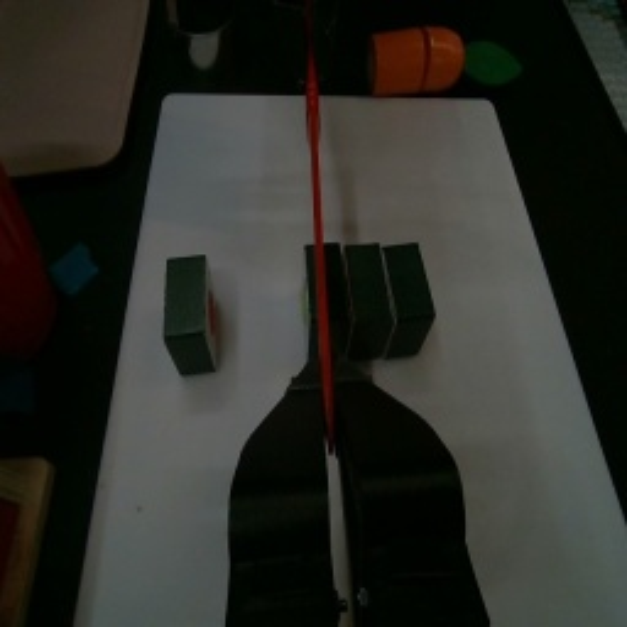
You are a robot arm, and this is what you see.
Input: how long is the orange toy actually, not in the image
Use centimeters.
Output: About 7.8 centimeters.
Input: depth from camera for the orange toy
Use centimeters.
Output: About 29.6 centimeters.
